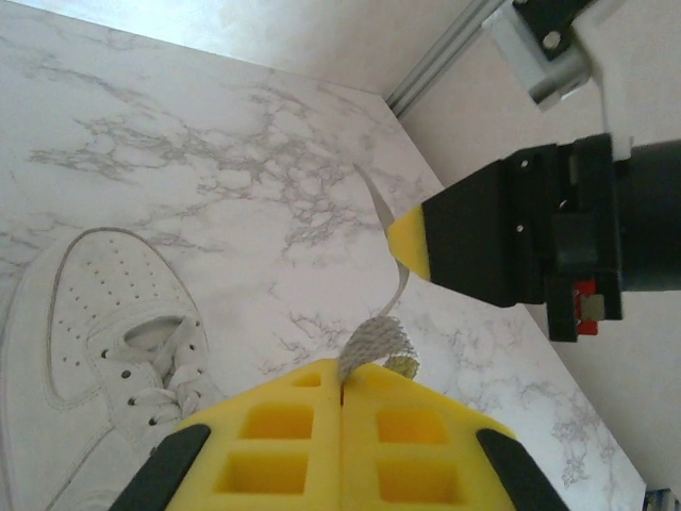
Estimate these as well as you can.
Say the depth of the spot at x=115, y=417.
Looks like 0.172 m.
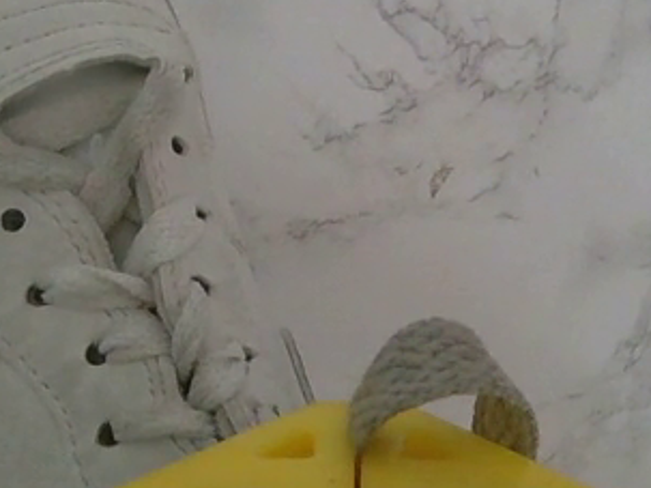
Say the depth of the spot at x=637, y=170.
Looks like 0.343 m.
